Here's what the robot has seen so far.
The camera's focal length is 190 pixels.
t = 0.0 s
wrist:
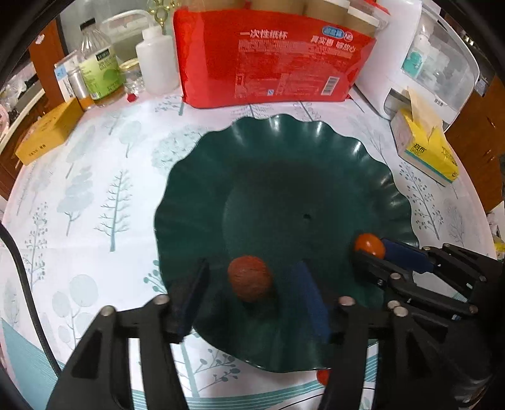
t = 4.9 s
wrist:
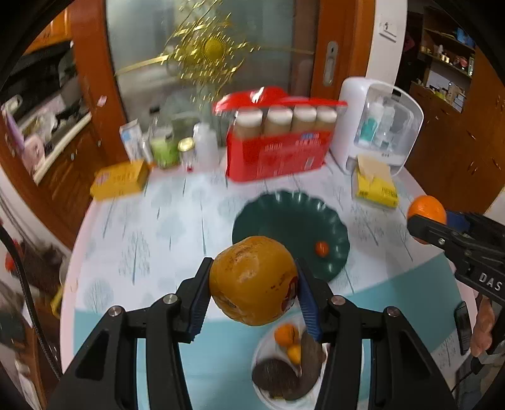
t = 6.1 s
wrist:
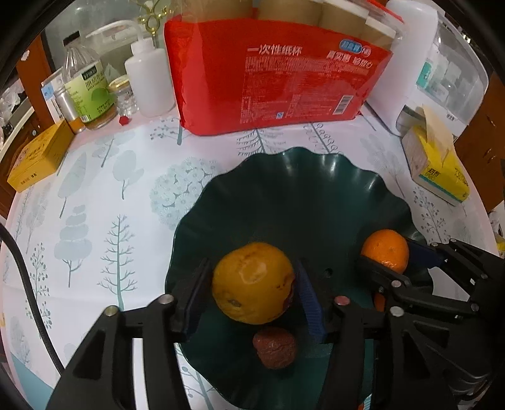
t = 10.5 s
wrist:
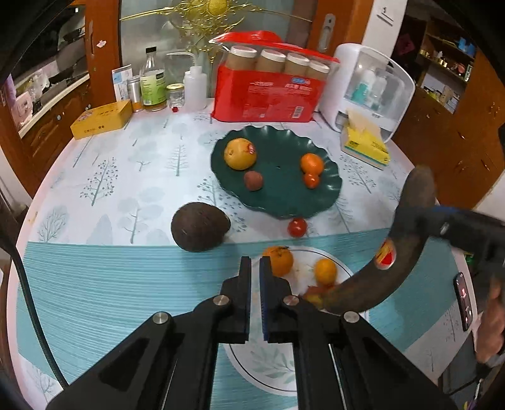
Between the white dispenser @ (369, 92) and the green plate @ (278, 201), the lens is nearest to the green plate.
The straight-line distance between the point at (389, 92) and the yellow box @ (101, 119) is 849 mm.
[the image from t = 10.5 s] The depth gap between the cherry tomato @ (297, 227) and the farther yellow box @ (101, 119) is 90 mm.
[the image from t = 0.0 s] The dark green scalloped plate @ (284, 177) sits 184 mm from the camera.
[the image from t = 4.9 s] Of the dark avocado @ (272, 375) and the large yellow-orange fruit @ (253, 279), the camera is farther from the dark avocado.
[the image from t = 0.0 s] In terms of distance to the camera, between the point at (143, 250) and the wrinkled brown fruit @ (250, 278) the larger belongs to the point at (143, 250).
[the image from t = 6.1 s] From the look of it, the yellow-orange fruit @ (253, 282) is 83 mm from the camera.
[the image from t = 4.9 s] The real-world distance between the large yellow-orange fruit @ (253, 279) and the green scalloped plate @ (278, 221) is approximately 341 mm.
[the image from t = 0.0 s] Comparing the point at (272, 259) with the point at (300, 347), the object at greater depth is the point at (272, 259).
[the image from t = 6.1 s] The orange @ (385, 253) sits 126 mm from the camera.
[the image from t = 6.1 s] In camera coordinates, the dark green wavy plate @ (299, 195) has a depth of 179 mm.
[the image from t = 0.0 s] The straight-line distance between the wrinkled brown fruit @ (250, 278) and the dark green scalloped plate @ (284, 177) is 107 mm.
